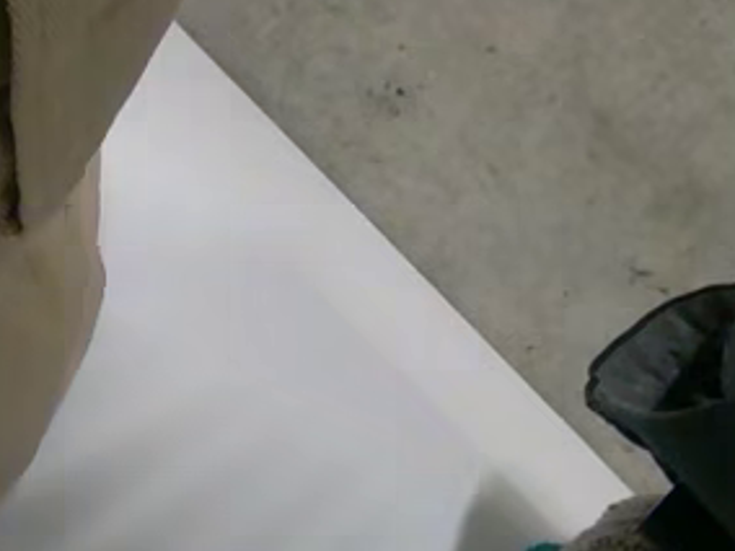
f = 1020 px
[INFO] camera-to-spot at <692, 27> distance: 639mm
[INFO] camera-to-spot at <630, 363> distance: 391mm
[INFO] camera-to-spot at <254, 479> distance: 358mm
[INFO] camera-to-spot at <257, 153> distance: 643mm
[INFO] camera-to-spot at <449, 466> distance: 489mm
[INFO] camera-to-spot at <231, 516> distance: 332mm
